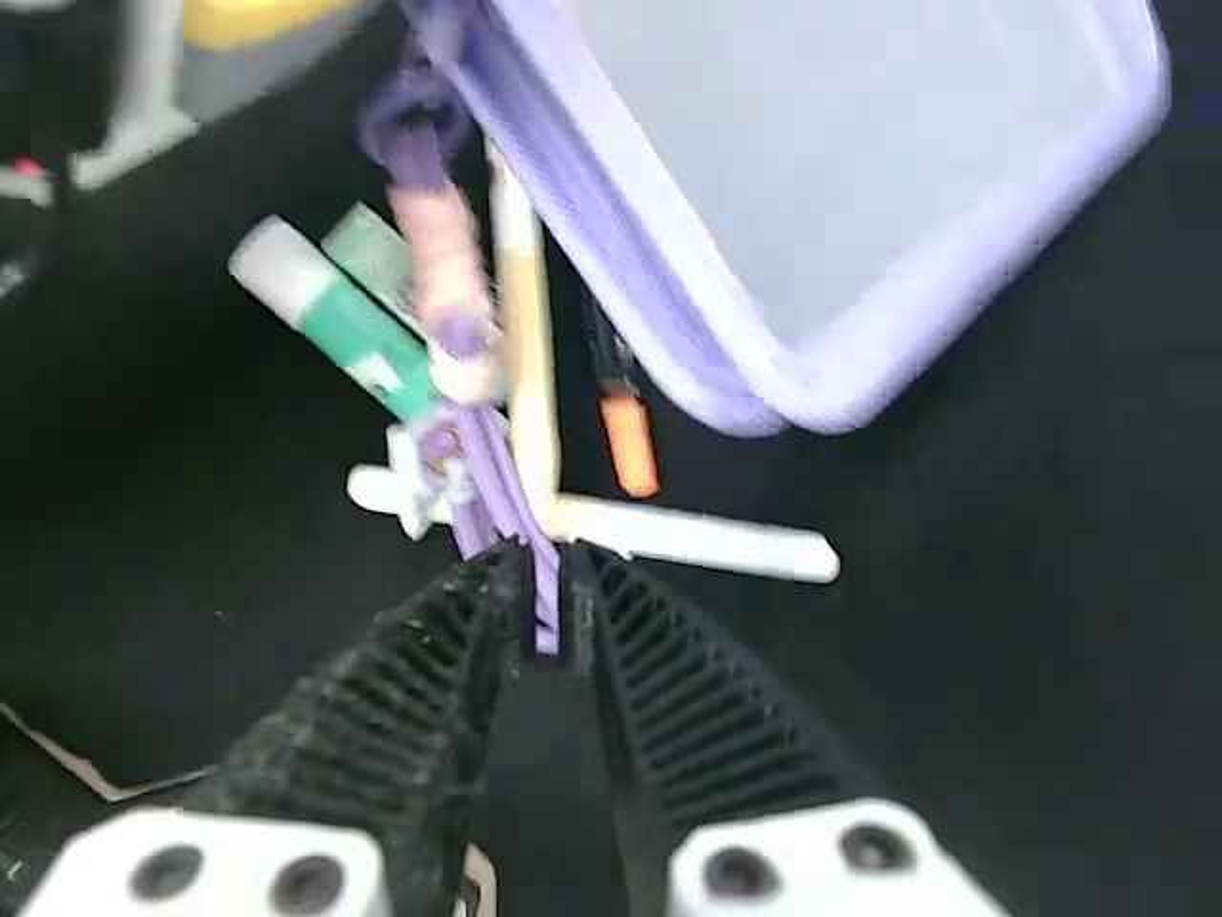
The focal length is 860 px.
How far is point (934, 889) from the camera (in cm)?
7.2
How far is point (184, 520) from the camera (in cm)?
24.1
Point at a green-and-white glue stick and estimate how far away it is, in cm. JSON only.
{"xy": [277, 262], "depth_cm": 22.6}
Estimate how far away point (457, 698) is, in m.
0.099
